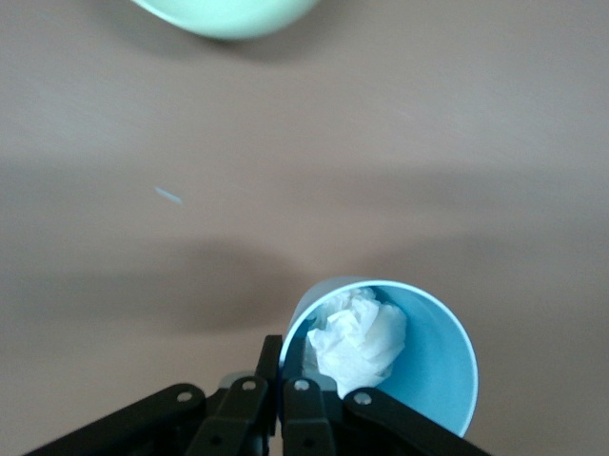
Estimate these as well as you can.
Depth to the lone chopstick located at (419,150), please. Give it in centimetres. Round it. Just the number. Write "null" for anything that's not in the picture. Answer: null
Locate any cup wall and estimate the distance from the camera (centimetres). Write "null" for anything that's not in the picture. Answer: (433,371), 18 centimetres
